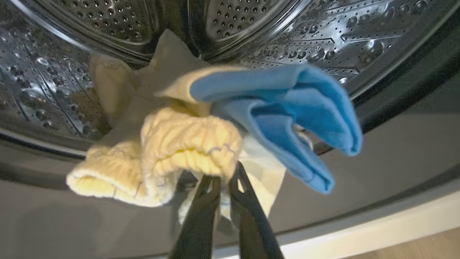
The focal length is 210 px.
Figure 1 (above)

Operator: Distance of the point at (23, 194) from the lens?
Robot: Around 12.1 cm.
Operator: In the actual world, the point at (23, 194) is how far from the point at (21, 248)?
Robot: Close to 3.3 cm.
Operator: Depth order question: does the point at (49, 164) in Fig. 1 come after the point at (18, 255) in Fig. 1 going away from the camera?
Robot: Yes.
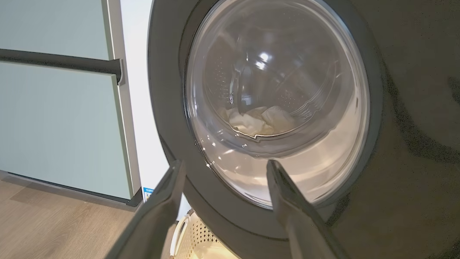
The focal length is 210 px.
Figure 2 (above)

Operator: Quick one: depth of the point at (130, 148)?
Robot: About 54.0 cm.
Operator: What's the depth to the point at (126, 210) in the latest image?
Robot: Around 70.8 cm.
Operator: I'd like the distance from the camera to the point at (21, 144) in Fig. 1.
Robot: It's 14.2 cm away.
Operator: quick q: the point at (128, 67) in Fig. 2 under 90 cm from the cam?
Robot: Yes.
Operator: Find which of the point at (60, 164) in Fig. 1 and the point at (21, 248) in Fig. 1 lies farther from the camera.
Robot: The point at (60, 164) in Fig. 1 is further away.
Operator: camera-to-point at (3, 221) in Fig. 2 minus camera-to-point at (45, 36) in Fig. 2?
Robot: 18.9 cm, approximately.
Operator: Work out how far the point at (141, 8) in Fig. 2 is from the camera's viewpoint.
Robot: The point at (141, 8) in Fig. 2 sits about 37.6 cm away.
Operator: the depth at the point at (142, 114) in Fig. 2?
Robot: 47.7 cm or so.
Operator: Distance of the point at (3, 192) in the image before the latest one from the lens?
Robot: That's 11.3 cm.
